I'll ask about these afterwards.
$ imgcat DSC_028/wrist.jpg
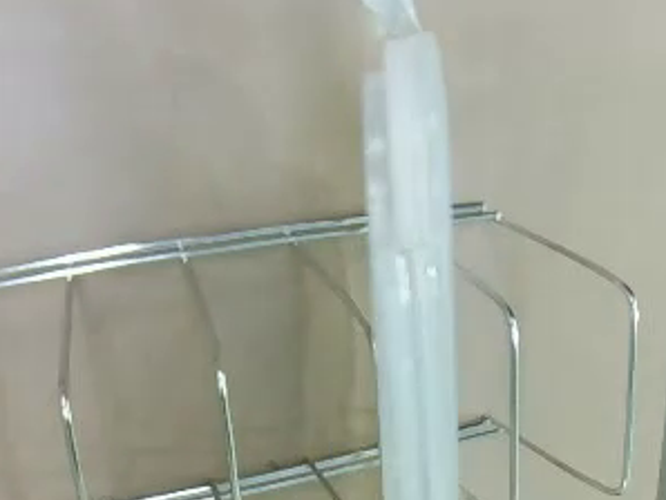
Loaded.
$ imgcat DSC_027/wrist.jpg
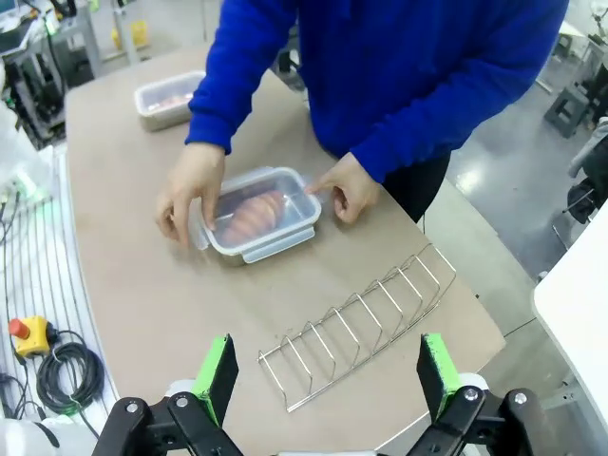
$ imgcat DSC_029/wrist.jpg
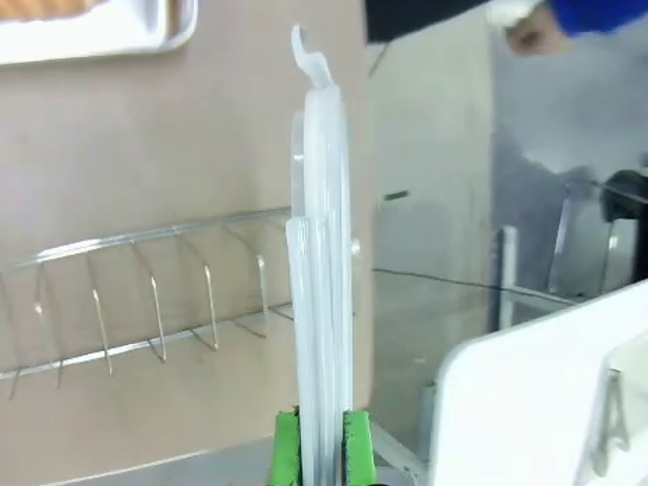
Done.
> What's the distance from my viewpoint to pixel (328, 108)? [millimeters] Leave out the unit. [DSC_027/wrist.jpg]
628
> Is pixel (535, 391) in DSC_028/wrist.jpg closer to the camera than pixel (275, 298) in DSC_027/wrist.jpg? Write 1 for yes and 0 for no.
1
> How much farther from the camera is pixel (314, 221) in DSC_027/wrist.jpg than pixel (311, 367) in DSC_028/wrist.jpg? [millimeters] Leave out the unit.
333
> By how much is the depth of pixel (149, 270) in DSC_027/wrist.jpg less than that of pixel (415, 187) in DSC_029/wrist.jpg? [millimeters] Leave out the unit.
880
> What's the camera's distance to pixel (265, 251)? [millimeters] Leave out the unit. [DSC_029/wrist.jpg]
420
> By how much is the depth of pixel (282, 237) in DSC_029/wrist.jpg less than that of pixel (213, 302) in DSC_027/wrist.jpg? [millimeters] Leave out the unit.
115
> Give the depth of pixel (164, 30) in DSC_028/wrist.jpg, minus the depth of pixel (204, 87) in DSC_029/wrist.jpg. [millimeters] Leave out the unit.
-131
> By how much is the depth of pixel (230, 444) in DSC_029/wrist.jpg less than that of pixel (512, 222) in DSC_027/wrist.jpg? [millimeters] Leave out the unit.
1164
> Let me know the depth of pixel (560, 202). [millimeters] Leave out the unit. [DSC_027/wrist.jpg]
1637
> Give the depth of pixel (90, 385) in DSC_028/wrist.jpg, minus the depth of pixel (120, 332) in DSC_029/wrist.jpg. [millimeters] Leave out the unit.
-117
